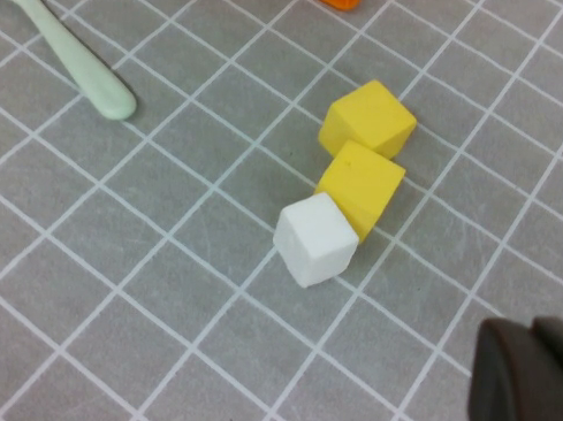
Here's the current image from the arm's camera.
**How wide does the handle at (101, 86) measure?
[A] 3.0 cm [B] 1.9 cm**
[B]

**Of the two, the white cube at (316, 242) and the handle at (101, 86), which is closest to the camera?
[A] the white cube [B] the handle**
[A]

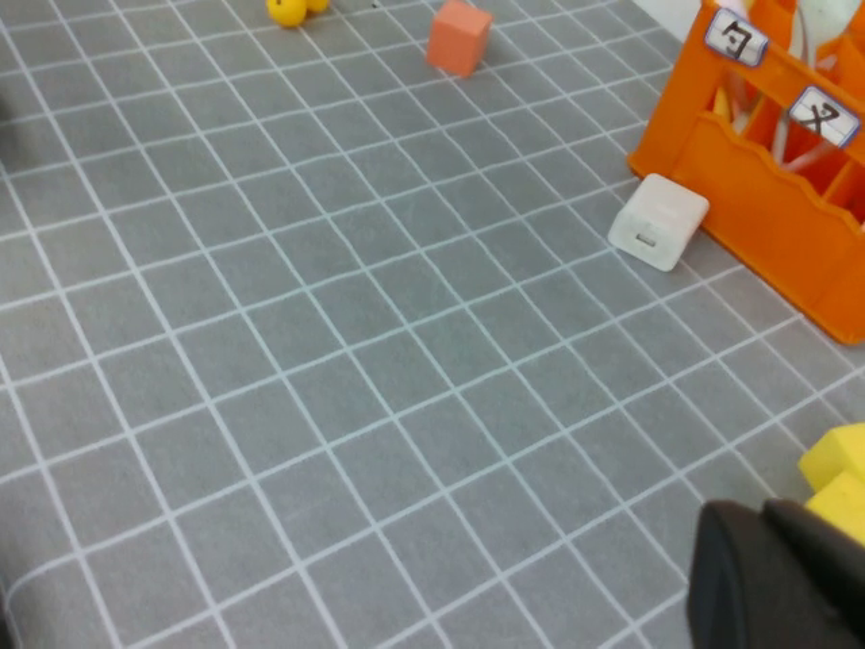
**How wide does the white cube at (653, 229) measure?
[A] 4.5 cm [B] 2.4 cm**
[A]

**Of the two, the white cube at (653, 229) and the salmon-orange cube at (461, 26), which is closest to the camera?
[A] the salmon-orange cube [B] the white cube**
[B]

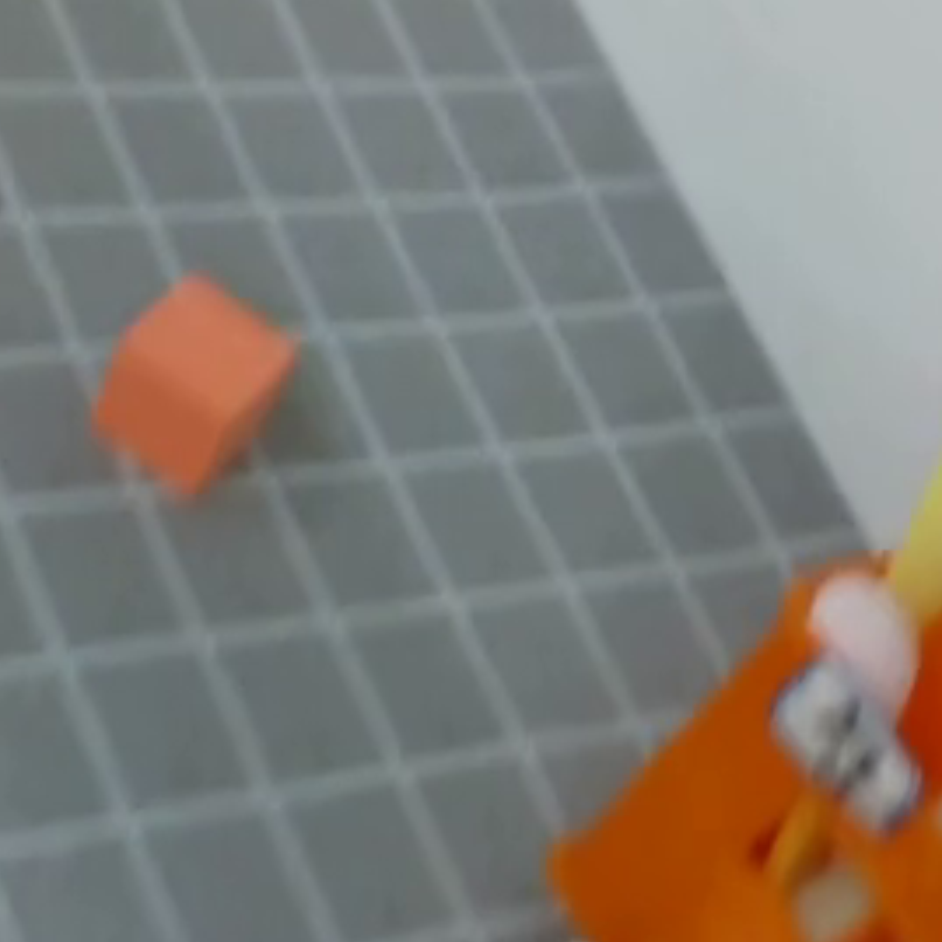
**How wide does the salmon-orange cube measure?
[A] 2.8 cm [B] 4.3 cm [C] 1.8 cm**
[B]

